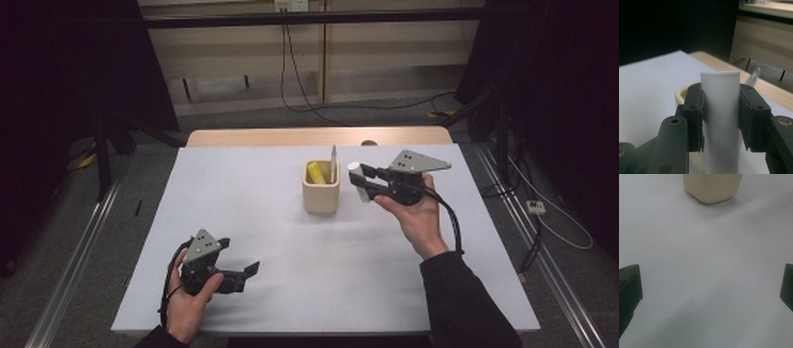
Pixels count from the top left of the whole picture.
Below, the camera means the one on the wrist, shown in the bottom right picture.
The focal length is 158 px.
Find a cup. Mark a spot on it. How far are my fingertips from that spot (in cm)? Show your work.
Where the fingertips would meet: pixel (709, 271), depth ~ 11.4 cm
Cup: pixel (713, 186), depth ~ 23.5 cm
Forward = object depth - fingertip depth = 23.5 - 11.4 = 12.1 cm
Right of the fingertips ~ 1.6 cm
Down from the fingertips ~ -11.9 cm
Total distance = sqrt(forward**2 + right**2 + down**2) = sqrt(12.1**2 + 1.6**2 + (-11.9)**2) = 17.0 cm
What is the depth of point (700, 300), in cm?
15.2
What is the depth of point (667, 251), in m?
0.189
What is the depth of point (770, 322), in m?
0.144
